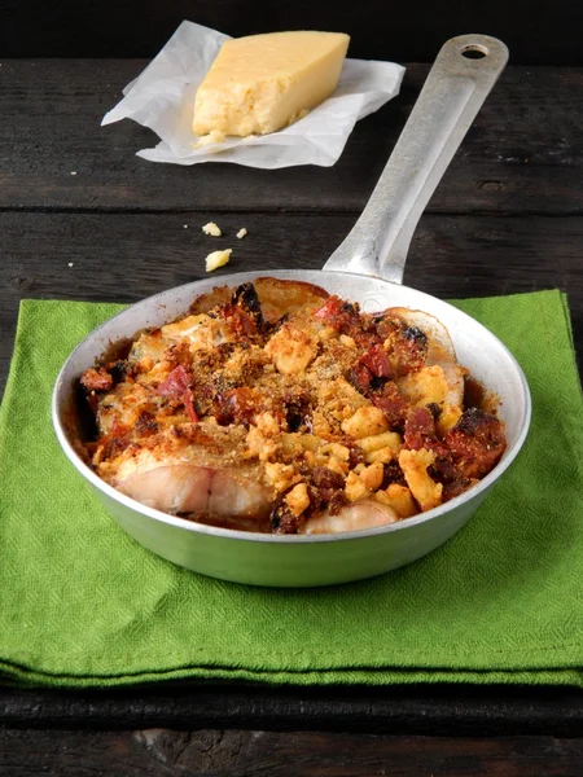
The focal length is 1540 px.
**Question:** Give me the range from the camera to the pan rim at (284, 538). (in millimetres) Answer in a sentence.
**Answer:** Measured from the camera, the pan rim at (284, 538) is 572 millimetres away.

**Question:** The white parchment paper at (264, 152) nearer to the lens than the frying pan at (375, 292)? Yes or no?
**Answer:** No

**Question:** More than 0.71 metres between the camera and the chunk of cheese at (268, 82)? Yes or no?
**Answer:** Yes

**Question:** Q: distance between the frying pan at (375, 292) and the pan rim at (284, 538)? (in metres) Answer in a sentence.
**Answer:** Measured in 3D, the distance from the frying pan at (375, 292) to the pan rim at (284, 538) is 0.183 metres.

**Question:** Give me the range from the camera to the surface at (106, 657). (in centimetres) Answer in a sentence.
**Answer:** In this image, the depth of the surface at (106, 657) is roughly 60.8 centimetres.

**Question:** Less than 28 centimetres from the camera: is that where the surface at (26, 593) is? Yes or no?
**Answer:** No

